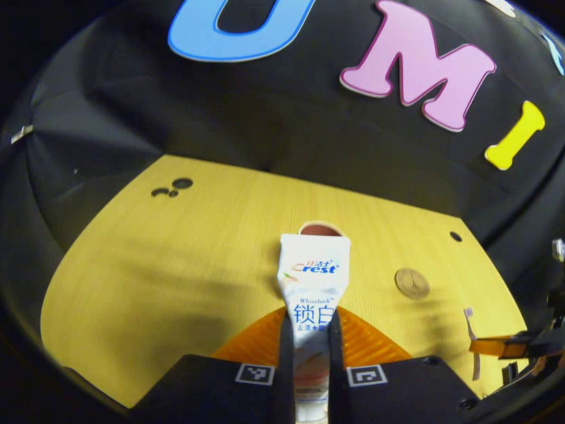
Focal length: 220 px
Looking at the spot at 145,210 and the spot at 426,164, what sits nearer the lens is the spot at 145,210.
In this photo, of the spot at 237,290 and the toothpaste seen at 313,284, the more distant one is the spot at 237,290.
From the lens, the spot at 324,357 is about 97 millimeters away.
In camera coordinates, the spot at 264,370 has a depth of 63 millimeters.
In the real scene, the spot at 369,76 and the spot at 145,210 are separated by 550 millimeters, point to point.
